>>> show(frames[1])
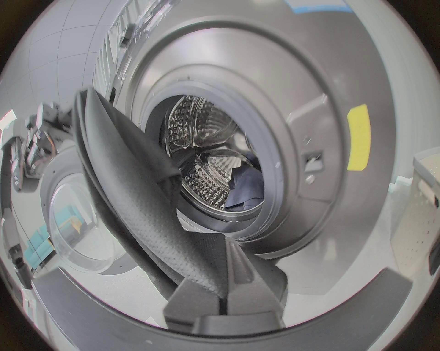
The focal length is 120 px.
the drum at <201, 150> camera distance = 0.560m
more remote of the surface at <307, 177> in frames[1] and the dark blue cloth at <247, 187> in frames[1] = The dark blue cloth at <247, 187> in frames[1]
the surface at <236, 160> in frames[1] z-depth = 0.484m
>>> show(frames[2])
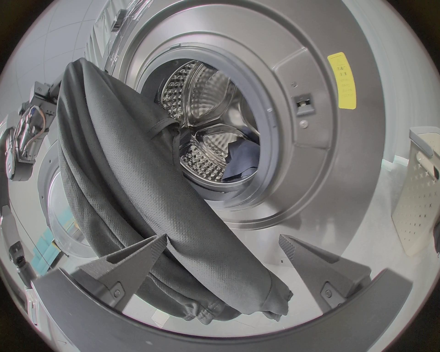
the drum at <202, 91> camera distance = 0.427m
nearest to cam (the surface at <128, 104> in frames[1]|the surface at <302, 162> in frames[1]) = The surface at <302, 162> in frames[1]
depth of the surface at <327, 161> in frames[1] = 0.092m
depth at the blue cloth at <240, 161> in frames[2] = 0.332m
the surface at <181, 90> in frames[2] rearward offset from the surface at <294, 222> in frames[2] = 0.241m
